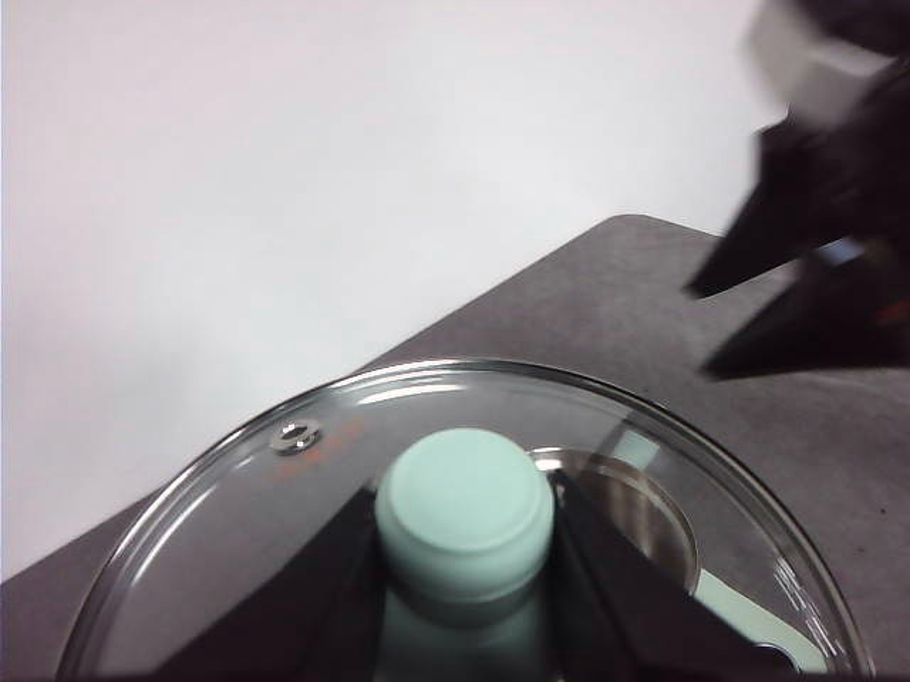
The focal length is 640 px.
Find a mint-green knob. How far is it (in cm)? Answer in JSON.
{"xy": [462, 500], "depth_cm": 10.4}
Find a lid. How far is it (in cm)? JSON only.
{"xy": [248, 505], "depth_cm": 15.6}
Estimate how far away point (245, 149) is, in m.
0.59
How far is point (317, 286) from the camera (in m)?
0.71
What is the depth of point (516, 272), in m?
0.96
